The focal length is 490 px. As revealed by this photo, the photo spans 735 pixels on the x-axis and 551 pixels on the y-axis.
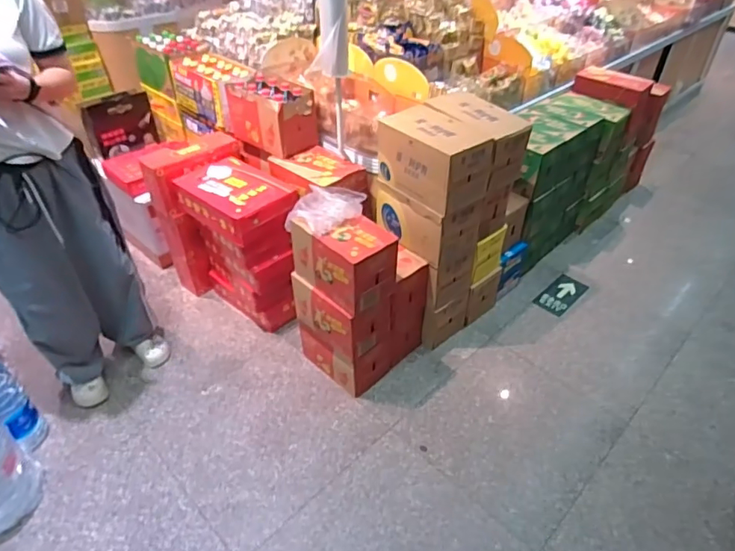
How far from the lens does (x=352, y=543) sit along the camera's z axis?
57.49 inches

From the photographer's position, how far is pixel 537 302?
2.30 m

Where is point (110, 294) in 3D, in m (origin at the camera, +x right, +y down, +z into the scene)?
(-0.901, 0.067, 1.793)

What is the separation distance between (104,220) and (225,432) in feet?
2.67

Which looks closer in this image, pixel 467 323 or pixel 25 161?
pixel 25 161

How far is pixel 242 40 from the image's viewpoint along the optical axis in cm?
228.5

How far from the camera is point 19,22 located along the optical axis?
50.99 inches

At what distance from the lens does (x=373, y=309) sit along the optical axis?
1.64m

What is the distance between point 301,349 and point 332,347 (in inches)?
10.55

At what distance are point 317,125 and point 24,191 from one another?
1.04 meters

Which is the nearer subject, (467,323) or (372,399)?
(372,399)

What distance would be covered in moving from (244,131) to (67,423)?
49.95 inches

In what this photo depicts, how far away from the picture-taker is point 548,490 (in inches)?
62.52

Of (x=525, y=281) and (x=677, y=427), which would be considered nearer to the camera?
(x=677, y=427)

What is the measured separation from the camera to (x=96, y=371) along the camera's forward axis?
1910 mm

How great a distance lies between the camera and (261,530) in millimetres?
1497

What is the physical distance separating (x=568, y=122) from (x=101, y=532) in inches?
96.80

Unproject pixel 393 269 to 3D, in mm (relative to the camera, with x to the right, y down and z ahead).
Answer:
(88, -19, 1619)

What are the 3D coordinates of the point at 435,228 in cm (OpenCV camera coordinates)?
(23.5, -16.3, 168.6)

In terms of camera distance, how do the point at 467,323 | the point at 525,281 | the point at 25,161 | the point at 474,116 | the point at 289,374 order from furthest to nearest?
the point at 525,281, the point at 467,323, the point at 289,374, the point at 474,116, the point at 25,161

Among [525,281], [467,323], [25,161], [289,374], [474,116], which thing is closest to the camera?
[25,161]

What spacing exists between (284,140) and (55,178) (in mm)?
772

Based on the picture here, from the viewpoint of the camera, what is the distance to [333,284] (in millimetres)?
1578
